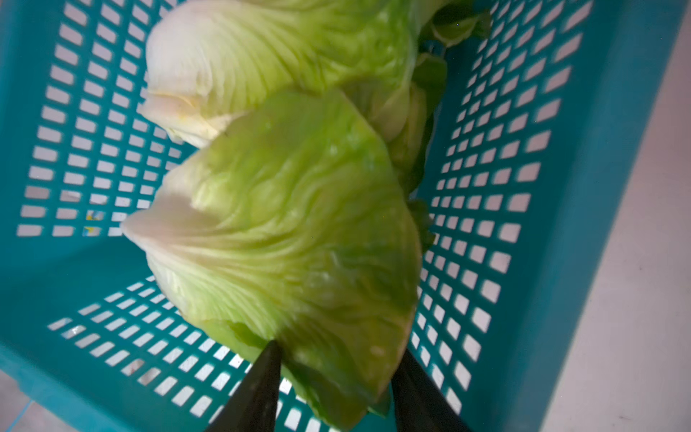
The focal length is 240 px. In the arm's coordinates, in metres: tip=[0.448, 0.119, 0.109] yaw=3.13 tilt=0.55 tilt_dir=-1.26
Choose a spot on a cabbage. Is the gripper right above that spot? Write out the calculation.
Cabbage: pixel (320, 288)
Where the gripper would land: (335, 353)
Error right in the image: about -0.002 m
Error up in the image: about 0.027 m
Image right, in the arm's axes = (cos(yaw), sin(yaw)) = (cos(3.13), sin(3.13)) = (-1.000, 0.012)
Image up, in the arm's axes = (-sin(yaw), cos(yaw)) = (-0.012, -1.000)
Move = error right * image right + error up * image up = -0.002 * (-1.000, 0.012) + 0.027 * (-0.012, -1.000) = (0.002, -0.027) m
New position = tip + move = (0.448, 0.119) + (0.002, -0.027) = (0.450, 0.092) m
Distance to move = sqrt(0.002^2 + (-0.027)^2) = 0.027 m
Lined up (within 0.02 m)? 0.027 >= 0.02, so no
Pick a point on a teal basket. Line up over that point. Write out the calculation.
Teal basket: pixel (77, 80)
Where the gripper would land: (335, 353)
Error right in the image: about -0.158 m
Error up in the image: about 0.126 m
Image right, in the arm's axes = (cos(yaw), sin(yaw)) = (cos(3.13), sin(3.13)) = (-1.000, 0.012)
Image up, in the arm's axes = (-sin(yaw), cos(yaw)) = (-0.012, -1.000)
Move = error right * image right + error up * image up = -0.158 * (-1.000, 0.012) + 0.126 * (-0.012, -1.000) = (0.156, -0.128) m
New position = tip + move = (0.448, 0.119) + (0.156, -0.128) = (0.604, -0.009) m
Distance to move = sqrt(0.156^2 + (-0.128)^2) = 0.202 m
Lined up before moving (within 0.02 m)? 0.202 >= 0.02, so no
